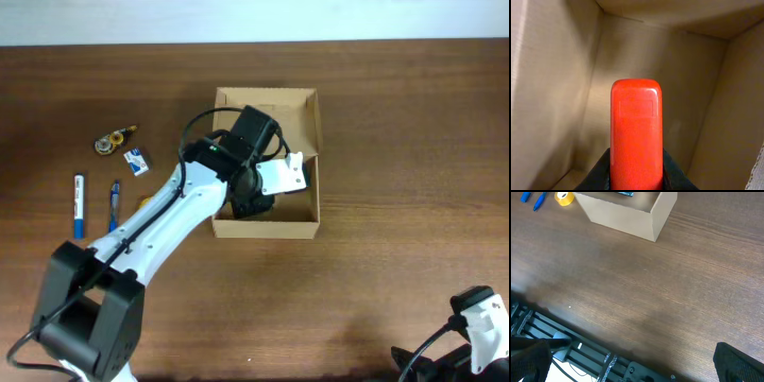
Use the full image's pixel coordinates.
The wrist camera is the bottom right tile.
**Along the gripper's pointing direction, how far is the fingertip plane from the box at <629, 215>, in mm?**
About 310 mm

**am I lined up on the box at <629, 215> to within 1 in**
No

